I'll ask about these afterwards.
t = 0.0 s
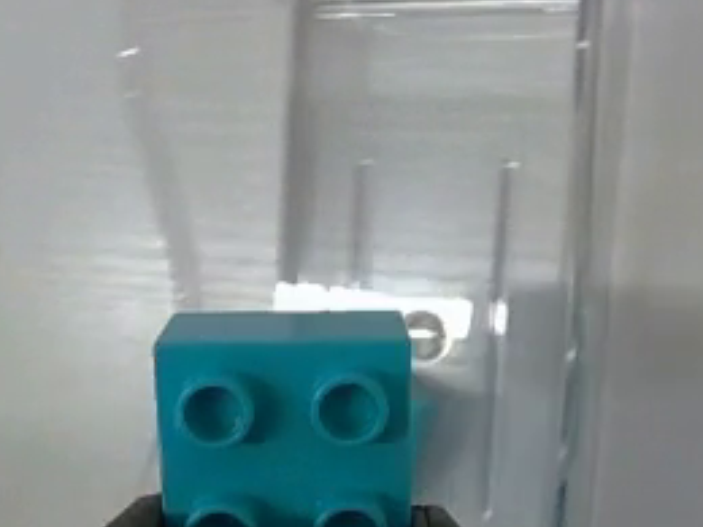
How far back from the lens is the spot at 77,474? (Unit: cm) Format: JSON {"value_cm": 26.2}
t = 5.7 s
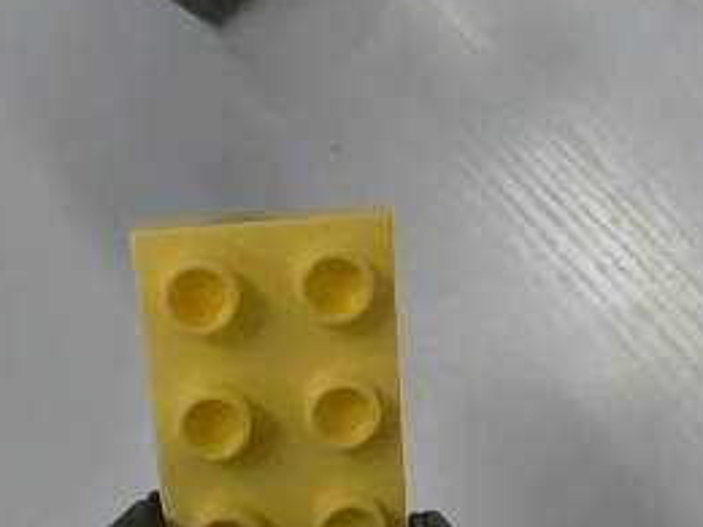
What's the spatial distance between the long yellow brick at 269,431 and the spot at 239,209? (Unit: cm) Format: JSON {"value_cm": 22.3}
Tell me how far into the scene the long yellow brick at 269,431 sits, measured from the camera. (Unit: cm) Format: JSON {"value_cm": 13.8}
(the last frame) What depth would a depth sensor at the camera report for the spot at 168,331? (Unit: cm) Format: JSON {"value_cm": 13.6}
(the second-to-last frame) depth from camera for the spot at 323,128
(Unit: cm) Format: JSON {"value_cm": 24.2}
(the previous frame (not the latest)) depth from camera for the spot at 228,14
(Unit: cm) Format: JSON {"value_cm": 25.0}
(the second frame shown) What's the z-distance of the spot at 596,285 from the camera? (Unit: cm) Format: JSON {"value_cm": 30.6}
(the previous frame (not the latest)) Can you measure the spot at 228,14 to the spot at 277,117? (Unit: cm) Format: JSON {"value_cm": 2.7}
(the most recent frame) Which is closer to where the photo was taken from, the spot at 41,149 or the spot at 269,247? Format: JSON {"value": "spot at 269,247"}
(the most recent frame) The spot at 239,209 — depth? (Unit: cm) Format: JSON {"value_cm": 35.5}
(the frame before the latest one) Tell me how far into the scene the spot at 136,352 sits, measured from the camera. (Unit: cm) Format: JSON {"value_cm": 25.7}
